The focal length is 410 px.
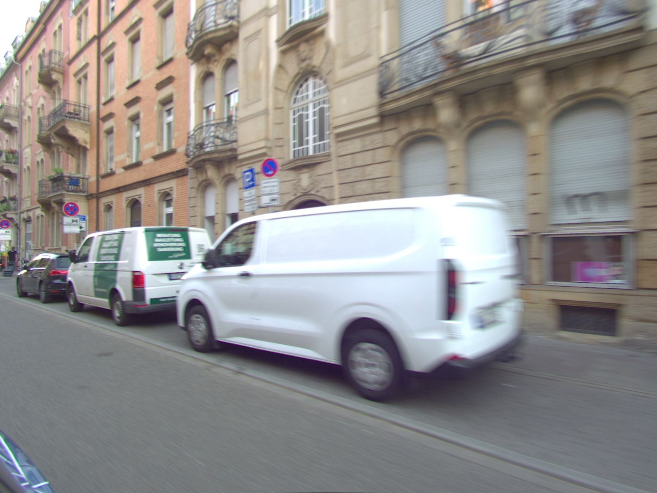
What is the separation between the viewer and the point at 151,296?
770 cm

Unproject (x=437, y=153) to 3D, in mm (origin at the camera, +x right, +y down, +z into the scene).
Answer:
(2126, -1777, 8008)

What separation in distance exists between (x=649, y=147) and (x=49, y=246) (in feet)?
95.0

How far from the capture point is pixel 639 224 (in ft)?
18.8

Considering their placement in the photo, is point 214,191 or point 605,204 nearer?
point 605,204

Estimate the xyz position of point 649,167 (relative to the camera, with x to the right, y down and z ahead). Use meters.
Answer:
(4.37, -1.05, 5.54)

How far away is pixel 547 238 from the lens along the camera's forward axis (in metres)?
6.36

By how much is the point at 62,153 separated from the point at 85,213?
19.0ft

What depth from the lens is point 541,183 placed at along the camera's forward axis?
651 centimetres

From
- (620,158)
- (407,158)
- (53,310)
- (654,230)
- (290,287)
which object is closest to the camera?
(290,287)

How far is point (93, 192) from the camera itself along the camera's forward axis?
65.5 feet

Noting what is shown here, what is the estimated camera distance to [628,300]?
18.4 ft

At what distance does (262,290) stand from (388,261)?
5.86 feet

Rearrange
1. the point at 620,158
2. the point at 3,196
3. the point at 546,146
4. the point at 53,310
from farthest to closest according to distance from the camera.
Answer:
1. the point at 3,196
2. the point at 53,310
3. the point at 546,146
4. the point at 620,158

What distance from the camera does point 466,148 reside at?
7.55 m

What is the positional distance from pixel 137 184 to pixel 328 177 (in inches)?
405

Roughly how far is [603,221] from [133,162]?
17.4 metres

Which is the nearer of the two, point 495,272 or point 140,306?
point 495,272

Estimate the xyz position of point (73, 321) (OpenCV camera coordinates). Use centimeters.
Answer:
(-557, 159, 900)

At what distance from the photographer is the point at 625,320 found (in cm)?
571

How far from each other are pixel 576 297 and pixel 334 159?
5612 mm

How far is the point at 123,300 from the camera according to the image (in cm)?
780

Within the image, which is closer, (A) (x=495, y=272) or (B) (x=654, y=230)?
(A) (x=495, y=272)
